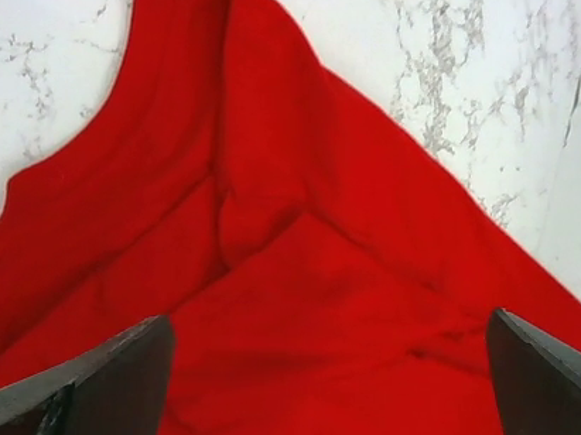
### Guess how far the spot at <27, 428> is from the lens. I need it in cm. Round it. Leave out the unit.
8

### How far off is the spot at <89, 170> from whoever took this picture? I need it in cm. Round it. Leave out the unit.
28

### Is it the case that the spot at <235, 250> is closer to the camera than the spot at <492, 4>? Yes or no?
Yes.

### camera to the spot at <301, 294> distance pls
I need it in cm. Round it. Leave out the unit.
33

